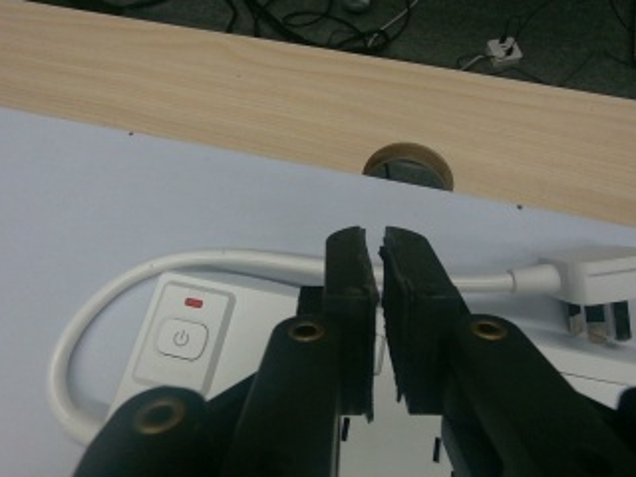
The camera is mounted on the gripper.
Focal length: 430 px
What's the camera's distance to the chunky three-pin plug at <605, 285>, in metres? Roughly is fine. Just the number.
0.15
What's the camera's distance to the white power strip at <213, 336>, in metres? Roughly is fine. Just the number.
0.16
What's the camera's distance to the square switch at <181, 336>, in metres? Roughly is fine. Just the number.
0.16
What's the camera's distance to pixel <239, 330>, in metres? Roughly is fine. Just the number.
0.16
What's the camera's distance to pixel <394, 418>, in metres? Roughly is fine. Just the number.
0.15
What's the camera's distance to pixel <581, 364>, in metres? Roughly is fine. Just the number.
0.15
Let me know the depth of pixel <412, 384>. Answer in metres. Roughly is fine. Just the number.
0.08
